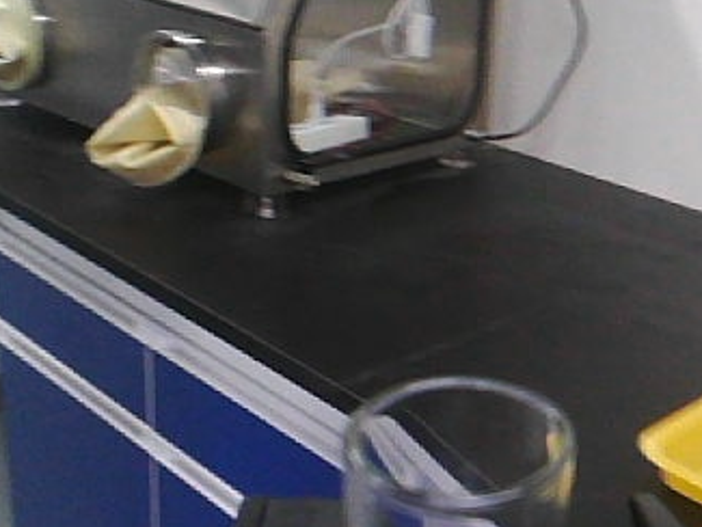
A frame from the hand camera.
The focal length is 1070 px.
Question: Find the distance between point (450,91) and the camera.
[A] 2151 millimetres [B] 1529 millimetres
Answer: [B]

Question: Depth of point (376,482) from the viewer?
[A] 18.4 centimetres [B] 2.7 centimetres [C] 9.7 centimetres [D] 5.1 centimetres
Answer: [C]

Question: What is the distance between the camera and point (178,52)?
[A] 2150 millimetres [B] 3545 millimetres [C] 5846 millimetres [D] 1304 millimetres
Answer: [D]

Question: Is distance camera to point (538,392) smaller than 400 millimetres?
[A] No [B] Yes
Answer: [A]

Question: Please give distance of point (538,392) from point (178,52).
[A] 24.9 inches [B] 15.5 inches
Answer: [A]

